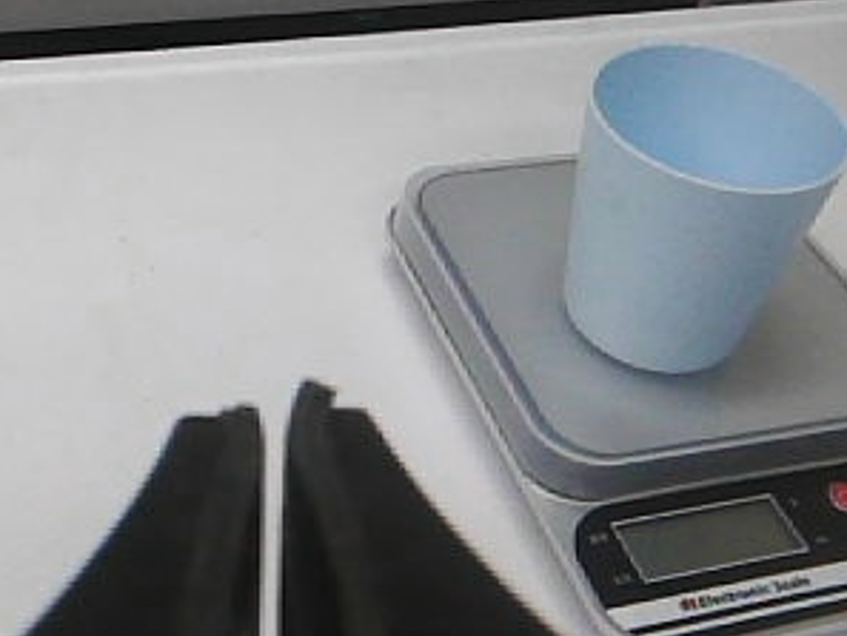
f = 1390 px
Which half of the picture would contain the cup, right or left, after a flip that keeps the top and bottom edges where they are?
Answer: left
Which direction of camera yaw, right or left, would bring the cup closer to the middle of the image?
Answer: right
